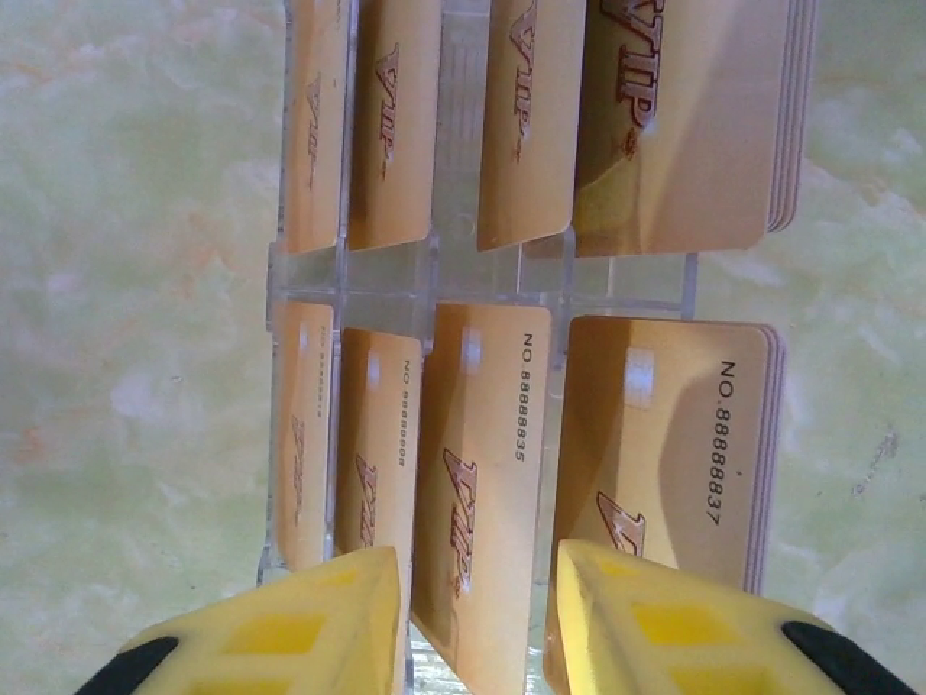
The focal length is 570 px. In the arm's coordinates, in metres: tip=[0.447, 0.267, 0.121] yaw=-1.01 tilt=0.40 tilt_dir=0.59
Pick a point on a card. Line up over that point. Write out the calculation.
Card: pixel (483, 398)
Where the gripper would land: (478, 517)
Error right in the picture ≈ 0.002 m
Error up in the picture ≈ 0.025 m
Picture right, in the arm's axes = (cos(yaw), sin(yaw)) = (cos(-1.01), sin(-1.01)) = (0.532, -0.847)
Picture up, in the arm's axes = (-sin(yaw), cos(yaw)) = (0.847, 0.532)
Move = error right * picture right + error up * picture up = 0.002 * (0.532, -0.847) + 0.025 * (0.847, 0.532) = (0.022, 0.012) m
Goal = tip + move = (0.447, 0.267) + (0.022, 0.012) = (0.469, 0.279) m
Length of the move = sqrt(0.022^2 + 0.012^2) = 0.025 m
Lined up to begin with (within 0.02 m)? 0.025 >= 0.02, so no
